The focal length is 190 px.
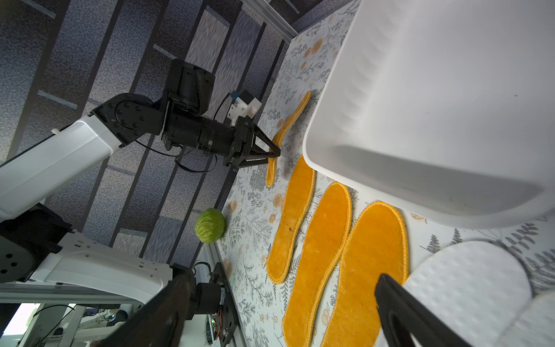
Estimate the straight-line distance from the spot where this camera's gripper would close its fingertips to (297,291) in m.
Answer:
0.24

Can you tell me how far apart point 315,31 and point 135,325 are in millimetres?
652

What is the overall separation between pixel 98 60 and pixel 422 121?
29.17 inches

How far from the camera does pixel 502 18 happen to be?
0.20 meters

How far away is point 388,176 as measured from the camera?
9.68 inches

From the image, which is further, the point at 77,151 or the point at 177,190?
the point at 177,190

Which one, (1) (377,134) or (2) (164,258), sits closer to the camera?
(1) (377,134)

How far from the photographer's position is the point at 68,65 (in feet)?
1.60

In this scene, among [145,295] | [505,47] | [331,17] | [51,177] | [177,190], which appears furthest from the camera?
[177,190]

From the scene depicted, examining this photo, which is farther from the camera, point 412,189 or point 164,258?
point 164,258

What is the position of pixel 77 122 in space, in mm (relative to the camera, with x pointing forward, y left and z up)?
(271, 283, 69)

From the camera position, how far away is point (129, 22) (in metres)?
0.52

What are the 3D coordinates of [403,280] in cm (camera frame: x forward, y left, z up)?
(19.6, -12.5, -10.0)

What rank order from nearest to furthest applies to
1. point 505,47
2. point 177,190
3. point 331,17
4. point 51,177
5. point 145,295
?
point 505,47 → point 51,177 → point 145,295 → point 331,17 → point 177,190

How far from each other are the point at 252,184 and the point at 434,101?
1.442ft

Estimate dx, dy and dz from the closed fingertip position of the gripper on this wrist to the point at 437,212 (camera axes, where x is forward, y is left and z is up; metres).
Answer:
(0.042, -0.111, 0.026)

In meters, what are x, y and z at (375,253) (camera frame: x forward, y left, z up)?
(0.225, -0.111, -0.084)

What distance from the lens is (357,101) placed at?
30.9 centimetres

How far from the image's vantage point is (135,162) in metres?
0.60

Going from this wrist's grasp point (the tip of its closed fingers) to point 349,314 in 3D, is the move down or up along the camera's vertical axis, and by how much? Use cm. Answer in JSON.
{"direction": "down", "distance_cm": 10.1}

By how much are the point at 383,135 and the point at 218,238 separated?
533mm

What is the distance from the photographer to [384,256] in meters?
0.22

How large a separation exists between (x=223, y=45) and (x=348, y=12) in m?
0.39

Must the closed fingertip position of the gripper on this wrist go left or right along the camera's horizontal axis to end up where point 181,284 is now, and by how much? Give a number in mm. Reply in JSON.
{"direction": "left", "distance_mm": 47}

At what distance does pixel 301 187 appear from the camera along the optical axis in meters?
0.37

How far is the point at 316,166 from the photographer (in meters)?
0.26

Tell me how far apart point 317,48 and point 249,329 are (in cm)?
62.1
